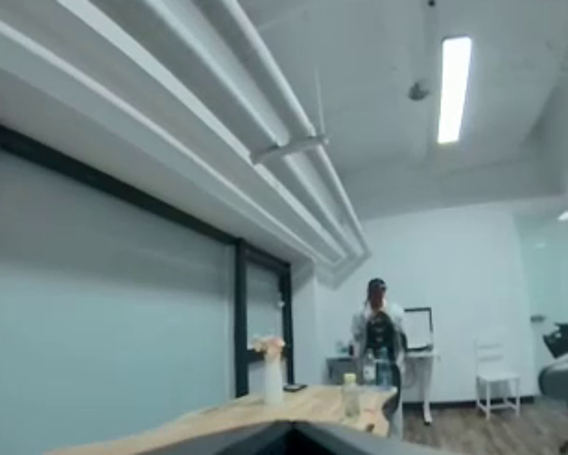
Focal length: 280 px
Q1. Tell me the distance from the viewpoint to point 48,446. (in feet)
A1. 2.2 feet.

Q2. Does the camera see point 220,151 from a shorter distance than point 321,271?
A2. Yes.

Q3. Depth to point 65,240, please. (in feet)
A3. 3.4 feet.

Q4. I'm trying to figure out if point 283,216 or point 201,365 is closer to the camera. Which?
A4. Point 201,365.

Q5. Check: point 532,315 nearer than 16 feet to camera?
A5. Yes.

